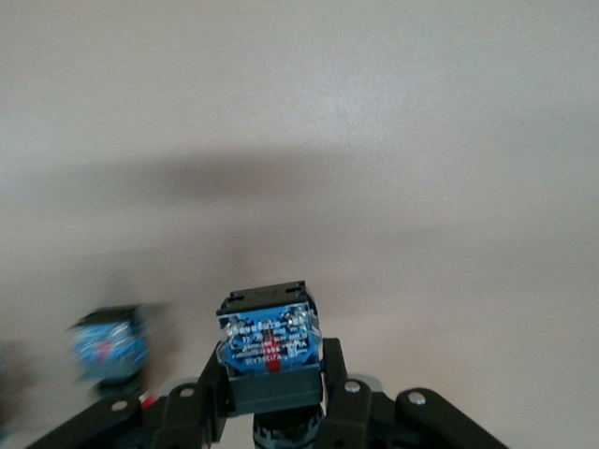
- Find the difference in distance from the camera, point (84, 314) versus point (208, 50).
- About 40mm further away.
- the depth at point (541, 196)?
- I'd say 248mm.
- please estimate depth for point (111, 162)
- Point (111, 162) sits about 236mm away.
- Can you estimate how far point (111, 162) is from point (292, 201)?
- They're about 121mm apart.
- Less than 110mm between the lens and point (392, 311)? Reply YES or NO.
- NO
